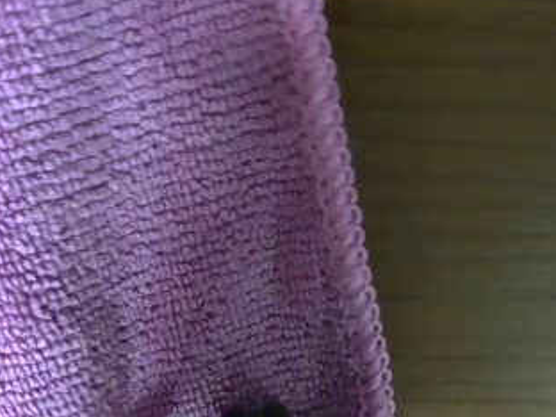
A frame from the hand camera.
> How far into the scene is the surface at (196, 72), counting from the camera?
[A] 8.0 centimetres
[B] 3.2 centimetres
[C] 5.1 centimetres
[D] 12.5 centimetres
[A]
> distance from camera to the surface at (357, 207)?
[A] 5.3 centimetres
[B] 2.2 centimetres
[C] 3.4 centimetres
[D] 8.4 centimetres
[D]
> Calculate the distance from the surface at (196, 72) to the surface at (364, 371).
[A] 5.1 centimetres
[B] 10.4 centimetres
[A]
> Find the depth of the surface at (530, 70).
[A] 4.3 centimetres
[B] 8.2 centimetres
[B]
